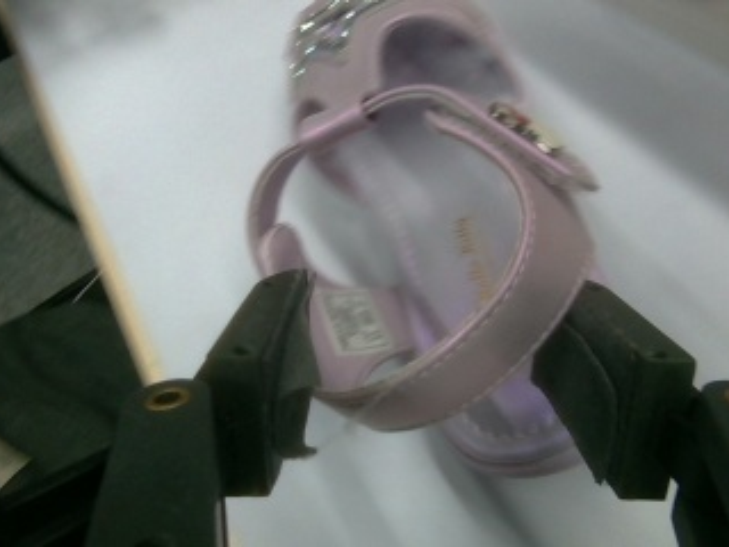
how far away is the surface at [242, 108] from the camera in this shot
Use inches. It's 8.6 in away.
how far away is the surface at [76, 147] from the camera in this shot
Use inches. It's 9.0 in away.
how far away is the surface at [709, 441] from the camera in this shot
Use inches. It's 2.4 in away.
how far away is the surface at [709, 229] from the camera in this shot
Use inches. It's 6.0 in away.
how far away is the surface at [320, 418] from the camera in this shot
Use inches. It's 5.9 in away.
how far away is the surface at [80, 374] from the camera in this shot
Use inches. It's 11.4 in away.
